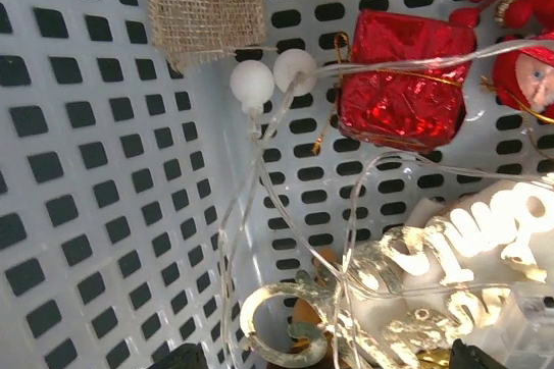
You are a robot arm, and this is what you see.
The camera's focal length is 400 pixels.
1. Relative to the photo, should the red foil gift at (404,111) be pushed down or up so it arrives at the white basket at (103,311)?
down
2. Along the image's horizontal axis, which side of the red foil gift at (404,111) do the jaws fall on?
left
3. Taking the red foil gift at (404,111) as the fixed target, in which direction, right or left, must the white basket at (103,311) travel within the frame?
right
